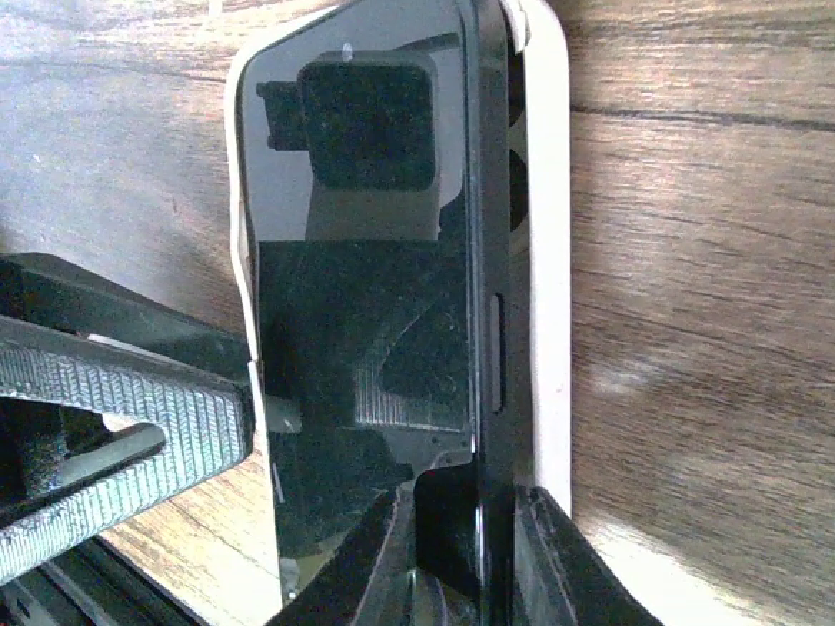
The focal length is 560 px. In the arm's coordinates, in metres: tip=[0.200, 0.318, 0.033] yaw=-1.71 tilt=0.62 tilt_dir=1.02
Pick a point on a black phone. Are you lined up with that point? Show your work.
Black phone: pixel (373, 112)
Spot straight below the gripper: (463, 521)
Error right in the image ~ -0.017 m
Error up in the image ~ 0.067 m
Image right, in the arm's axes = (cos(yaw), sin(yaw)) = (cos(-1.71), sin(-1.71)) = (-0.139, -0.990)
Image up, in the arm's axes = (-sin(yaw), cos(yaw)) = (0.990, -0.139)
Move = error right * image right + error up * image up = -0.017 * (-0.139, -0.990) + 0.067 * (0.990, -0.139) = (0.069, 0.008) m
Target = tip + move = (0.200, 0.318) + (0.069, 0.008) = (0.269, 0.326) m
Distance to move = sqrt(0.069**2 + 0.008**2) = 0.069 m
Lined up (within 0.02 m)? 0.069 >= 0.02, so no
